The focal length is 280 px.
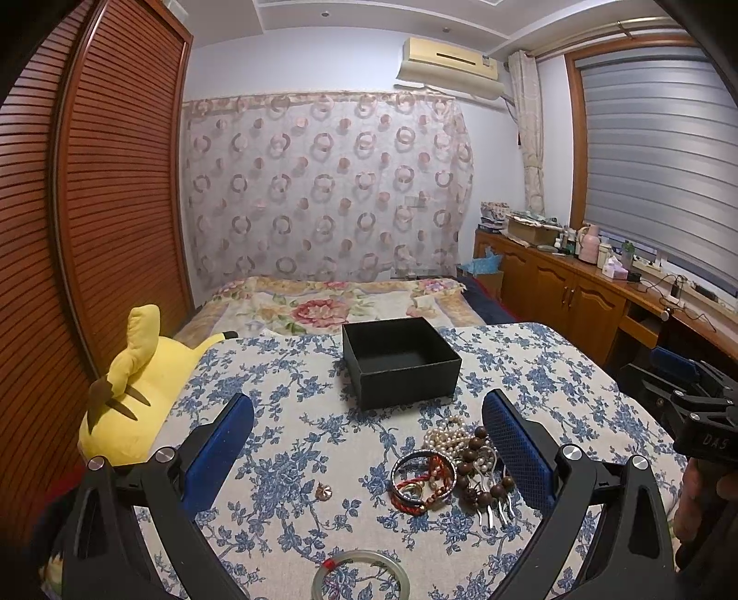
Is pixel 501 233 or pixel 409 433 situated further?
pixel 501 233

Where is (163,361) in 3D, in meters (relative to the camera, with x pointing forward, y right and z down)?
(0.511, -0.459, 0.106)

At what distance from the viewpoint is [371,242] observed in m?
2.201

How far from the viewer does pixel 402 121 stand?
5.999ft

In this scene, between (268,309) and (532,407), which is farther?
(268,309)

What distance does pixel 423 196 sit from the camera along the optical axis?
2.095 metres

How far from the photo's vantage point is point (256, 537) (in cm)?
17.0

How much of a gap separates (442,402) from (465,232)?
223.6 centimetres

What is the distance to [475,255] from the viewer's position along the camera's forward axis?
91.55 inches

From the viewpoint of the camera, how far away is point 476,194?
7.107ft

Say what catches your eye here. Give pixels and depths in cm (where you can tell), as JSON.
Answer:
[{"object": "slatted wardrobe", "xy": [92, 207]}, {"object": "blue-flowered table", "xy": [286, 443], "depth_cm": 27.7}, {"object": "yellow plush toy", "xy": [139, 392], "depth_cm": 42.8}, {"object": "floral cover", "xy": [323, 304], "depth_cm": 132.1}, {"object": "empty black box", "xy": [400, 362]}, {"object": "pale green bangle", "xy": [360, 573]}]

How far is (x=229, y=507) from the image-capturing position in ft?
0.631

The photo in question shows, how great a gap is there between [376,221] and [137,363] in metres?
1.969

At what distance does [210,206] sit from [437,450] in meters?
2.260

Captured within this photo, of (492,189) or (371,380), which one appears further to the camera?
(492,189)

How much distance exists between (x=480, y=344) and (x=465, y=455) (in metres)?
0.276

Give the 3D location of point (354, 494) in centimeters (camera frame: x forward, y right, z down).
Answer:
(22.4, -1.3, 16.6)

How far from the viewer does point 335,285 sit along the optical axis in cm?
152.3
